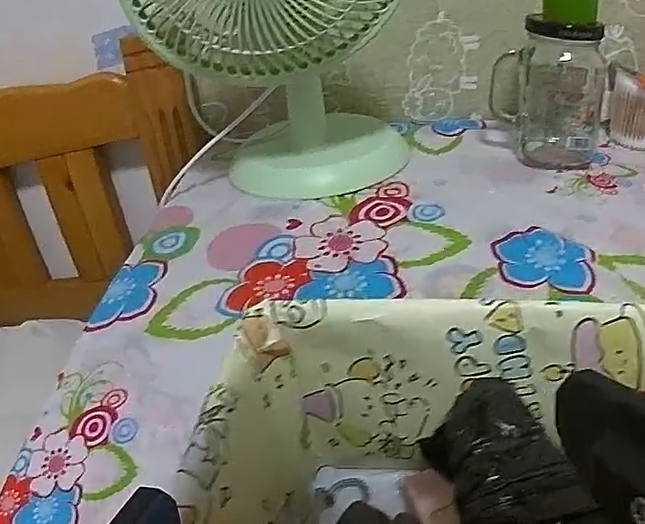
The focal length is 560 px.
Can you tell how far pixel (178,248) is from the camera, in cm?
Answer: 44.4 centimetres or so.
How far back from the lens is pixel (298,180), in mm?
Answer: That's 487 millimetres.
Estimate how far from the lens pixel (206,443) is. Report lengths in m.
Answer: Somewhere near 0.150 metres.
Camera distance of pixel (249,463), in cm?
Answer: Depth: 16.8 centimetres.
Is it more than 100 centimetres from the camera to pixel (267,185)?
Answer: No.
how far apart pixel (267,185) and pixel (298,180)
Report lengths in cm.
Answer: Somewhere around 3.0 centimetres.
